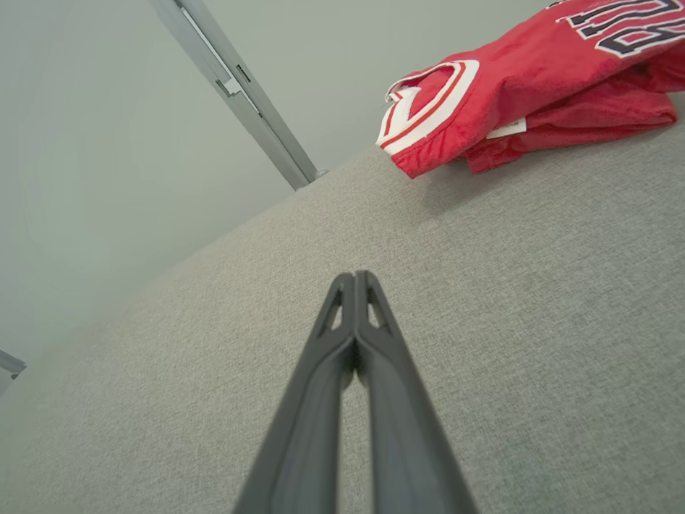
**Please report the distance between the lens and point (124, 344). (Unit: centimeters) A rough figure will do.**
40 cm or so.

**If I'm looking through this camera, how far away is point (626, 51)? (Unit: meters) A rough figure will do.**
Looks like 0.19 m.

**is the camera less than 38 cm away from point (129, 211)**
No.

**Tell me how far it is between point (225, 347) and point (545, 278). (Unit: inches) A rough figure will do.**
Best guess: 9 in.

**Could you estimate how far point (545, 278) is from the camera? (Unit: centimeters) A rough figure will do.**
Looks like 19 cm.

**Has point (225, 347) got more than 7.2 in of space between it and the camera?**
Yes.

